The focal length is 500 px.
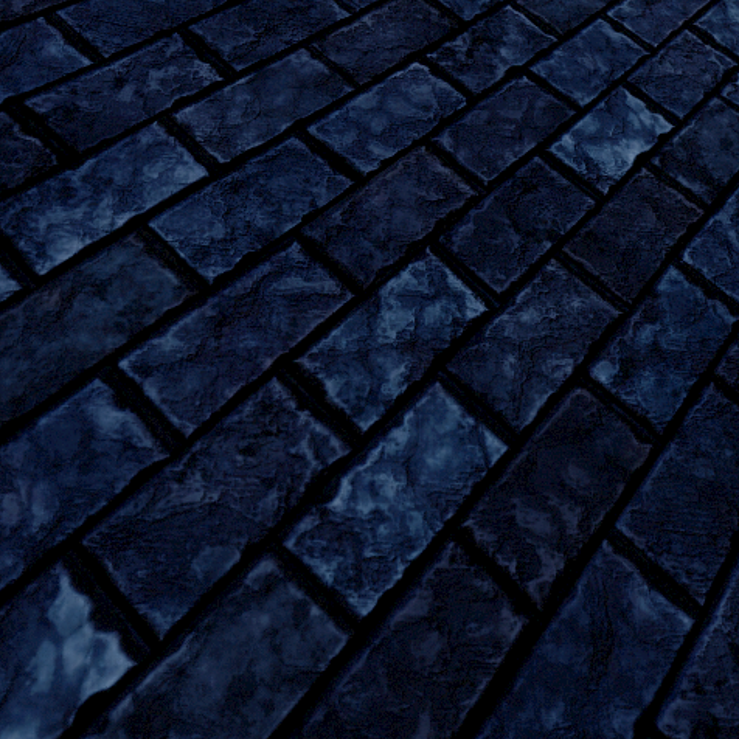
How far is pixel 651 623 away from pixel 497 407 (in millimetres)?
394

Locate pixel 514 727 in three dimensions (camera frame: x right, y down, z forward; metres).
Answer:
(0.20, 0.48, 0.69)

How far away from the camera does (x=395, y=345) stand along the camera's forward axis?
871 millimetres

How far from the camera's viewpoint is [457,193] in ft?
3.28

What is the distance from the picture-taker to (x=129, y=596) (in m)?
0.72

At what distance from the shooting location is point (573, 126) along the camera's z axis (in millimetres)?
1100

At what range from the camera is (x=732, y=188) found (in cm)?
108

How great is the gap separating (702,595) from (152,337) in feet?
3.18

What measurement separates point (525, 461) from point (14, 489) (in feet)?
2.47

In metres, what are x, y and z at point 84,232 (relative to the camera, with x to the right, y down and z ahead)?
(-0.49, -0.24, 0.90)

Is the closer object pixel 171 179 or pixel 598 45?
pixel 171 179

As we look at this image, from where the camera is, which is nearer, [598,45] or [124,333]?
[124,333]

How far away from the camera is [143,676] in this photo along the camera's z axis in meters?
0.69

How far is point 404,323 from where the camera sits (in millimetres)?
887

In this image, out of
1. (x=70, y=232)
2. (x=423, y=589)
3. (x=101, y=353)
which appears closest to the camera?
(x=423, y=589)

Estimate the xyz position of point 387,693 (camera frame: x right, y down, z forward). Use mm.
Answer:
(28, 431, 695)

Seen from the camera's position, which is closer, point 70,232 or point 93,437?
point 93,437

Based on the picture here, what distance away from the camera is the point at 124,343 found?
0.84 m

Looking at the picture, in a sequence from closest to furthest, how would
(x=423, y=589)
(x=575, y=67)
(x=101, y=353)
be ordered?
(x=423, y=589) < (x=101, y=353) < (x=575, y=67)

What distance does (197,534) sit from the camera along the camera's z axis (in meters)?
0.75

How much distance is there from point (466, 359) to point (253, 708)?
58 centimetres

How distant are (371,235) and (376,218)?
0.14ft

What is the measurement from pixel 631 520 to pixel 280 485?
22.3 inches
